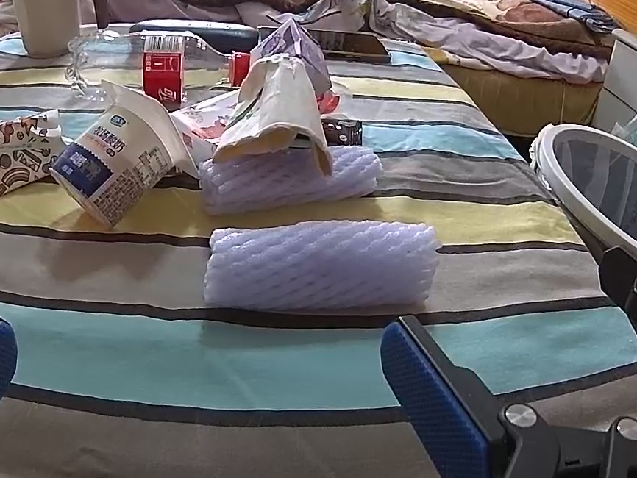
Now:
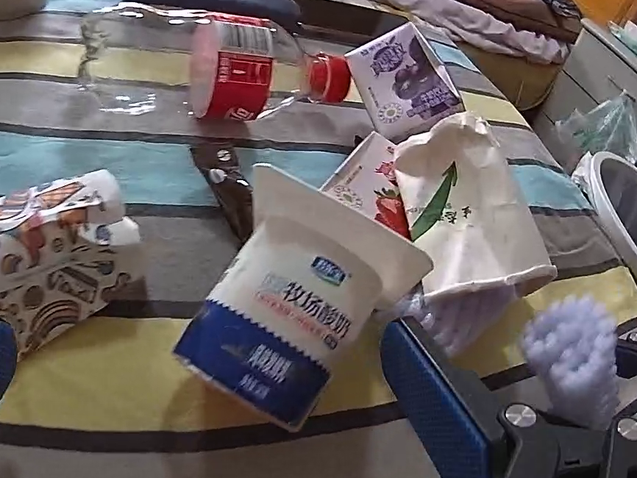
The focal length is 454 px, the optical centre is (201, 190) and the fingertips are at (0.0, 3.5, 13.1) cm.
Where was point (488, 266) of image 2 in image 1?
[250, 131]
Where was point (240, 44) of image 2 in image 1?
[159, 47]
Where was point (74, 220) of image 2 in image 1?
[29, 123]
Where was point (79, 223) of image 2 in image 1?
[32, 125]
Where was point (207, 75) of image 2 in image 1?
[144, 70]
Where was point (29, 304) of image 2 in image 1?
[2, 165]
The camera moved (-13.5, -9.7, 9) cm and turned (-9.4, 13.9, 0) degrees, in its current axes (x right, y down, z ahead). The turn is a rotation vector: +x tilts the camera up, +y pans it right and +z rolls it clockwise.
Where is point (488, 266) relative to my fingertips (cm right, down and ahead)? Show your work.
Match in image 1: (250, 131)
Lens distortion: too large to triangulate
Estimated depth ~ 13.6 cm
Right of the camera ~ 10.2 cm
Down from the camera ~ 2.7 cm
From the fingertips = (right, down, depth) - fingertips = (10.2, 2.7, 13.6) - (0.0, 3.5, 13.1) = (10.2, -0.8, 0.5) cm
If I closed now, would that point be between the fingertips? no
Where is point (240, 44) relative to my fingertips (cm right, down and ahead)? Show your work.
Match in image 1: (159, 47)
Lens distortion: small
Corrected for the turn = (159, 47) rotated by (9.4, -13.9, 0) degrees = (35, -52)
Shift in x = 35 - 240 = -205 px
Pixels from centre = 35 - 201 = -166 px
Depth = (focal length * move right - pixels from centre * move ahead) / shift = (454 * (-13.5) - (-166) * 9) / (-205) = (-6129 - (-1494)) / (-205) = -4635 / (-205) = 22.6 cm
Right of the camera ~ 2.0 cm
Down from the camera ~ -7.6 cm
From the fingertips = (right, down, depth) - fingertips = (2.0, -7.6, 22.6) - (0.0, 3.5, 13.1) = (2.0, -11.1, 9.5) cm
If I closed now, would that point be between the fingertips? no
